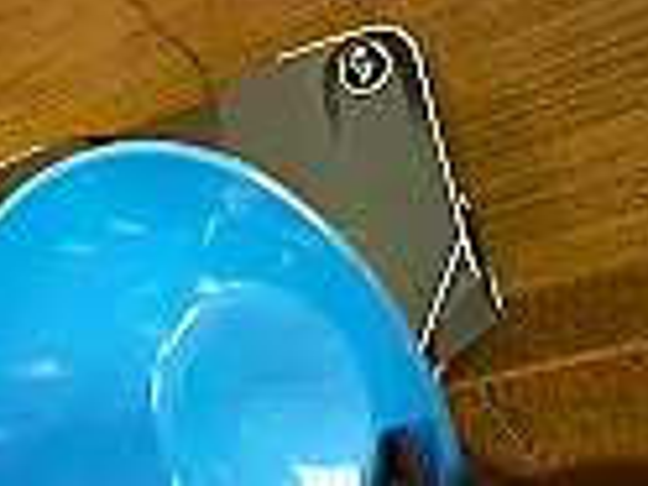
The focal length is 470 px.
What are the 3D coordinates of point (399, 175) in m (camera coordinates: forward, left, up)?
(0.455, -0.074, 0.066)

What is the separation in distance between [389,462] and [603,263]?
65.2cm

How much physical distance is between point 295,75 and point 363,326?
0.427 metres

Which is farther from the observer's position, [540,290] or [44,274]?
[540,290]

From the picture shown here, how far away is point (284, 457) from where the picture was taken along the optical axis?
6.54 inches

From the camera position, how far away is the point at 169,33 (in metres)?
0.816

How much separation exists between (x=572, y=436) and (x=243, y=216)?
73.9 cm

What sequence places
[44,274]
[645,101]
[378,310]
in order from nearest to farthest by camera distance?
[378,310] < [44,274] < [645,101]

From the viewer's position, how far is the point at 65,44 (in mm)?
936

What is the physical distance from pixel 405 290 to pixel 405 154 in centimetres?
13.3

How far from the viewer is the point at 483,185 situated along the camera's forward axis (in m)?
0.623

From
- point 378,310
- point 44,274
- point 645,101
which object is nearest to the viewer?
point 378,310

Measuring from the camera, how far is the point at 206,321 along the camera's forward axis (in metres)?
0.183

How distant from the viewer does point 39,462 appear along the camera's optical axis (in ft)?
0.531

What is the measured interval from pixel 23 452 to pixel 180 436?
50mm

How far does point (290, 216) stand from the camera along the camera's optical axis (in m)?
0.135

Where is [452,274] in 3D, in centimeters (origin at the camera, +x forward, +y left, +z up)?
(42.3, -11.6, -2.8)

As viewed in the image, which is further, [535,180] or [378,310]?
[535,180]

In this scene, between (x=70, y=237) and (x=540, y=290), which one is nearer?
(x=70, y=237)

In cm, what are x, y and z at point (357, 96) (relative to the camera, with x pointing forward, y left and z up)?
(48.3, -3.5, 15.1)

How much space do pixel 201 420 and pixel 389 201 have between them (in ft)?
1.026

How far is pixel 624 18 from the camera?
0.597 metres

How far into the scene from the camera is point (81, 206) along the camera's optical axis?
15.0cm
